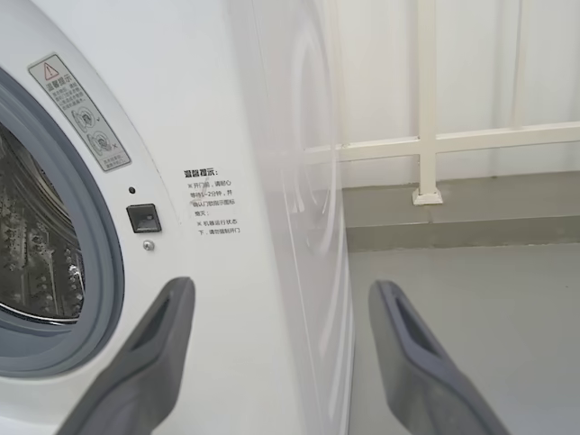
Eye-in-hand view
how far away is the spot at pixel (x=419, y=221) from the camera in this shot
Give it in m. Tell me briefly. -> Looking through the camera, the spot at pixel (x=419, y=221) is about 1.023 meters away.
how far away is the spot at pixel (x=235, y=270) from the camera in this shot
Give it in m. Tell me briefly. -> Looking through the camera, the spot at pixel (x=235, y=270) is about 0.285 meters away.
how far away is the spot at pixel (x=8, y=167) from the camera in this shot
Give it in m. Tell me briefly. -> Looking through the camera, the spot at pixel (x=8, y=167) is about 0.639 meters away.
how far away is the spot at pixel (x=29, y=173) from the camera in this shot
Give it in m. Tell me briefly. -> Looking through the camera, the spot at pixel (x=29, y=173) is about 0.647 meters away.
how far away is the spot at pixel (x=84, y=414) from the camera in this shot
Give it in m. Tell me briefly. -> Looking through the camera, the spot at pixel (x=84, y=414) is about 0.064 meters away.
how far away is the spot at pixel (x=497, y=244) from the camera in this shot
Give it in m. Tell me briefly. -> Looking through the camera, the spot at pixel (x=497, y=244) is about 1.024 meters away.
